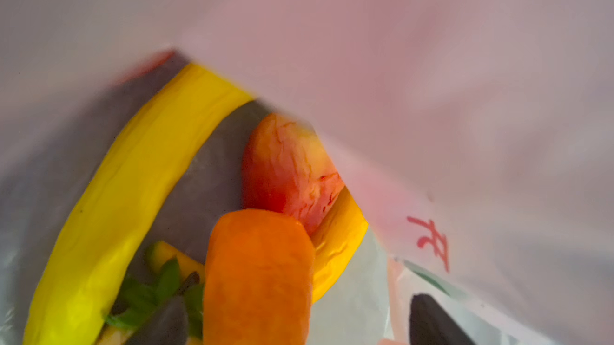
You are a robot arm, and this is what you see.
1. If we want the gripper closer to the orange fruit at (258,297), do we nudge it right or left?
Left.
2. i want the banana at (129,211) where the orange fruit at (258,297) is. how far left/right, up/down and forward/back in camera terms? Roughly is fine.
Right by 5 cm, down by 3 cm and back by 1 cm.
